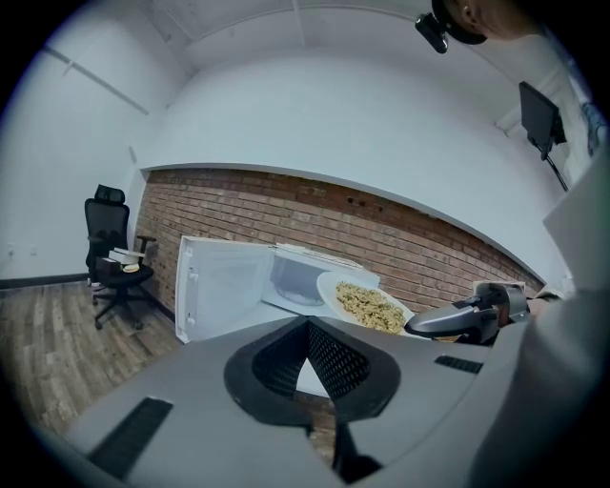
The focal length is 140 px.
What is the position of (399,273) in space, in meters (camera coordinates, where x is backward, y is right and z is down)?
(-0.783, 0.576, 0.172)

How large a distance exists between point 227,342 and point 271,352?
2.5 cm

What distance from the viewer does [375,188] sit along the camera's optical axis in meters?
0.692

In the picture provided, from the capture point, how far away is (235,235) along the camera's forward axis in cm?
93.4

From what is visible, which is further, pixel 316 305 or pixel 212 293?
pixel 316 305

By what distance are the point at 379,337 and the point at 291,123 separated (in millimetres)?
1079

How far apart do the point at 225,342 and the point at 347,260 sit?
2.218 feet

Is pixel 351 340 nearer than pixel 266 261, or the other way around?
pixel 351 340

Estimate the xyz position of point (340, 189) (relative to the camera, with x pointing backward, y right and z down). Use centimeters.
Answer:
(-84.3, 21.6, -34.7)

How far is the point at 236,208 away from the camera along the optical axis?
938 mm

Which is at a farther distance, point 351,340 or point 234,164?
point 234,164

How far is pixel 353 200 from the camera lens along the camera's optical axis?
832 mm

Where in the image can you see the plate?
[335,283]

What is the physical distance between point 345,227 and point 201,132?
4.553ft

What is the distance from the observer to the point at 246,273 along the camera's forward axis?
45.3 centimetres

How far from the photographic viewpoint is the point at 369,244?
81.5cm

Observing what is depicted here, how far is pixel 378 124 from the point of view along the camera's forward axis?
67.0cm

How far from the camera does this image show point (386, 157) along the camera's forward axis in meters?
0.667

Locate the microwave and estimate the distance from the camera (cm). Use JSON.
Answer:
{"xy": [291, 275], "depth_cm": 82.8}
